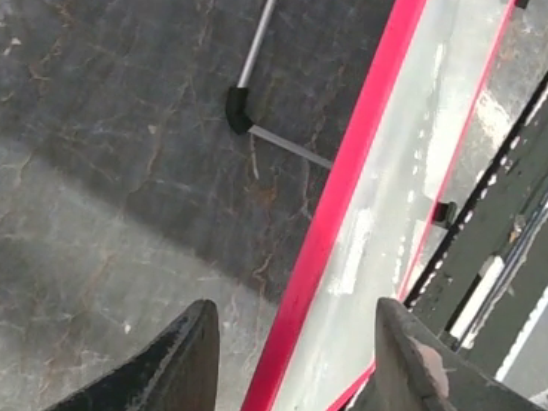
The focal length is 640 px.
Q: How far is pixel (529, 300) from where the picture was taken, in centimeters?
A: 50.1 cm.
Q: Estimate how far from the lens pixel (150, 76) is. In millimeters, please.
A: 330 mm.
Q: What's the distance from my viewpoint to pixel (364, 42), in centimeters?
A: 38.8 cm.
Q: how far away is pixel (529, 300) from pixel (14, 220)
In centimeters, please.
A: 38.6 cm.
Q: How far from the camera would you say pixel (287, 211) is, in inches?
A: 15.0 in.
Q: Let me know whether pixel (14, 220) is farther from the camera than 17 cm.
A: Yes.
